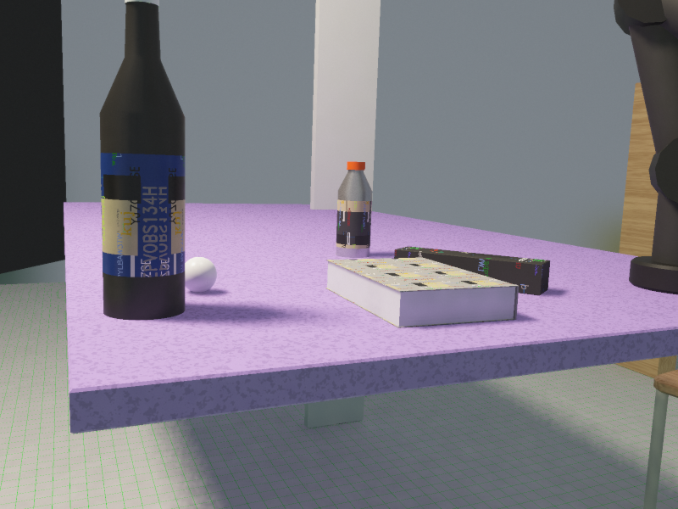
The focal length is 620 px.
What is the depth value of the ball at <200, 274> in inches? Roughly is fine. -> 27
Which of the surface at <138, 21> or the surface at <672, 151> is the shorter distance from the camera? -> surface at <138, 21>
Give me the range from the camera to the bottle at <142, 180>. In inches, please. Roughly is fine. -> 22
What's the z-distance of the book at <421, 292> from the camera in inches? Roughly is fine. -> 23
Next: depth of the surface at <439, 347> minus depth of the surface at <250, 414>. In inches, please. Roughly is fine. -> -73
